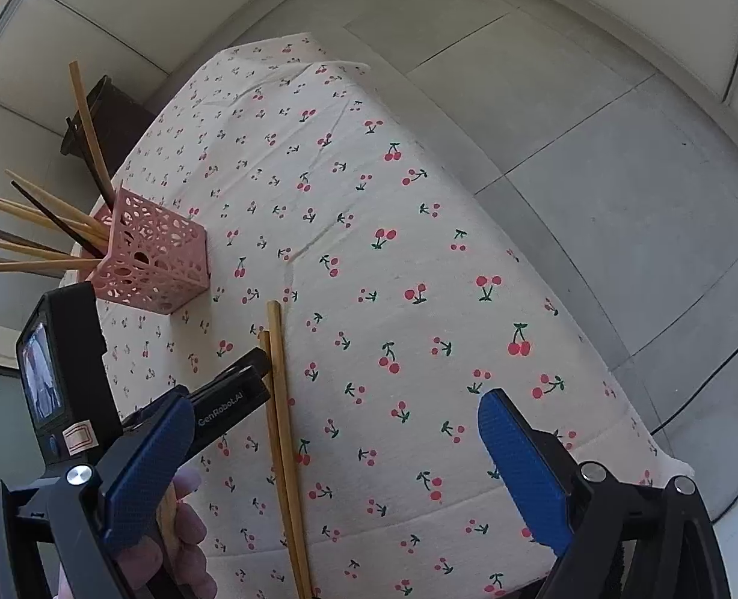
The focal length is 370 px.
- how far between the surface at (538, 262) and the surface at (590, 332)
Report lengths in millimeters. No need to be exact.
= 112
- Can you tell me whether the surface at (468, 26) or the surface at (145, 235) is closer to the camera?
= surface at (145, 235)
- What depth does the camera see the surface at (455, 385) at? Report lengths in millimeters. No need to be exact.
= 196
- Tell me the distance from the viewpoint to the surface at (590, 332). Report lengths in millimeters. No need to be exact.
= 393
